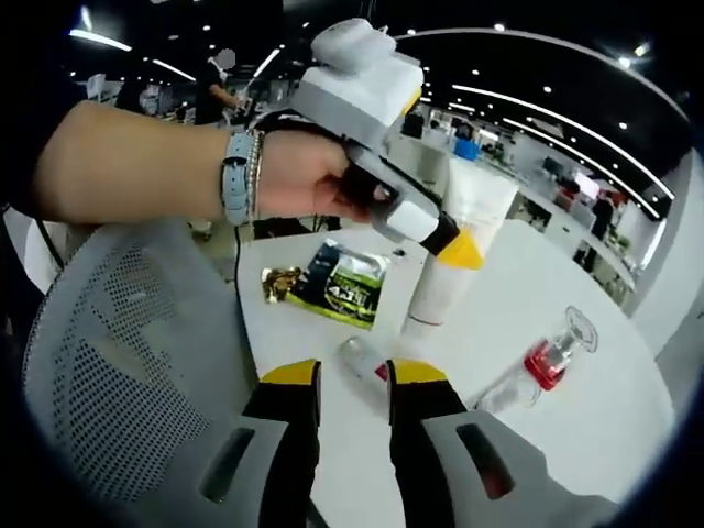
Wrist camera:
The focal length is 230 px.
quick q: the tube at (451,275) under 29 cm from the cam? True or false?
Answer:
True
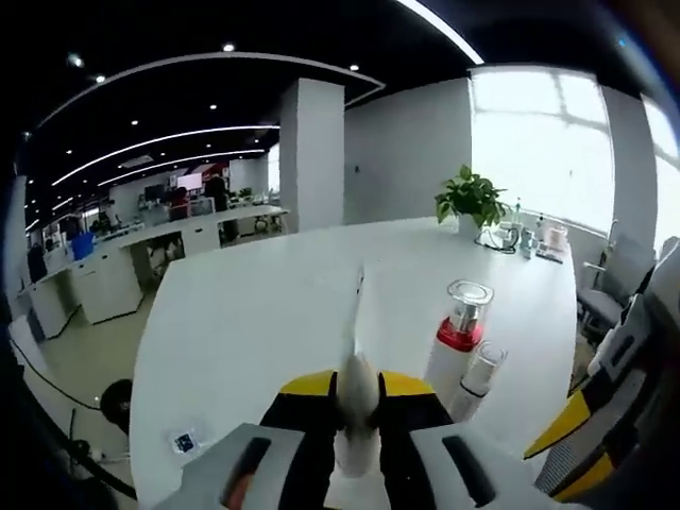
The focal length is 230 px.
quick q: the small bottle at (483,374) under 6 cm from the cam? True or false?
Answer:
False
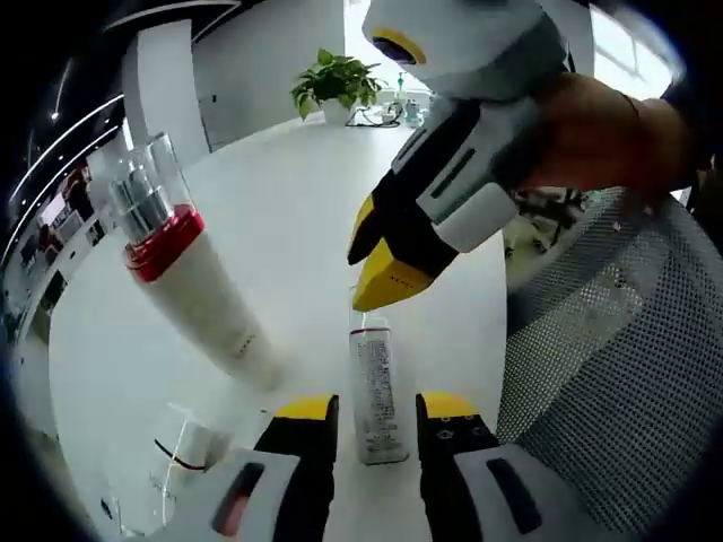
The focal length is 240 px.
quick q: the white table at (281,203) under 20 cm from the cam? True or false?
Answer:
False
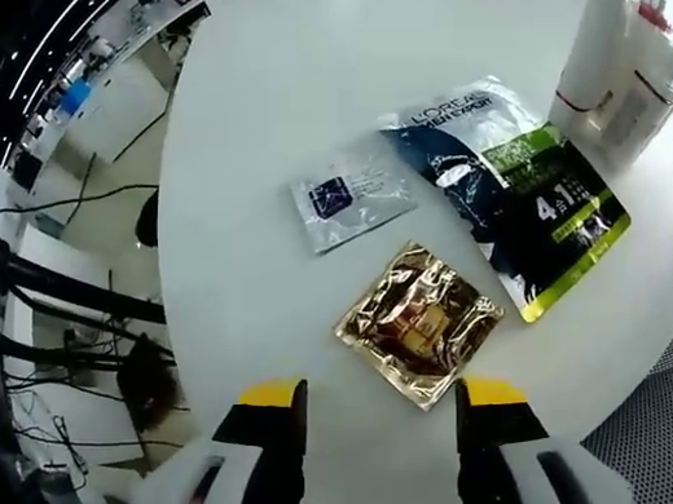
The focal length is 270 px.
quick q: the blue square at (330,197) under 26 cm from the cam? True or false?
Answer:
True
